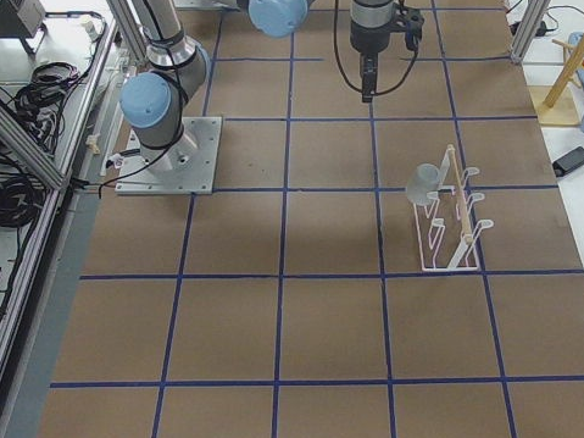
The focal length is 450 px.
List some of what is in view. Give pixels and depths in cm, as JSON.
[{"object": "white wire cup rack", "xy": [448, 231], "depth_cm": 111.3}, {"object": "grey control box", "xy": [18, 12], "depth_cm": 218.6}, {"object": "wooden mug tree stand", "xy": [557, 104], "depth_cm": 140.0}, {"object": "black power adapter", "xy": [579, 155], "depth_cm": 129.6}, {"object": "coiled black cable", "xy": [16, 201], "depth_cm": 198.1}]
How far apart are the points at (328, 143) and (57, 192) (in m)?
1.38
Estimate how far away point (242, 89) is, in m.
1.35
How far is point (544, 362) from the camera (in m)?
0.96
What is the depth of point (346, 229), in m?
1.12
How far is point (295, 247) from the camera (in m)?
1.10
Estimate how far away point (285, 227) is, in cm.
112.5
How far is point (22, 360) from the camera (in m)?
1.76
